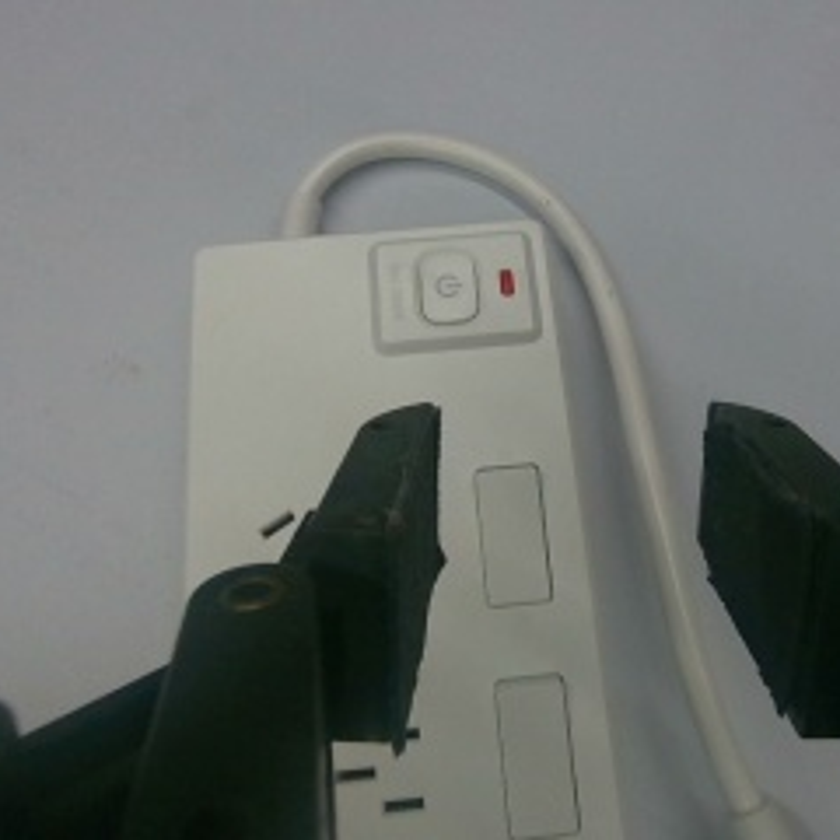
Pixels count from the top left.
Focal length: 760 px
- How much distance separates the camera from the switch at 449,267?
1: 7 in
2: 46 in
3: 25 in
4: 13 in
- 1
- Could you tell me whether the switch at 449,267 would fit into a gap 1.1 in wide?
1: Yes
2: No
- 1
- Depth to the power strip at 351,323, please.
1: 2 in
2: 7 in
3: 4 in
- 2
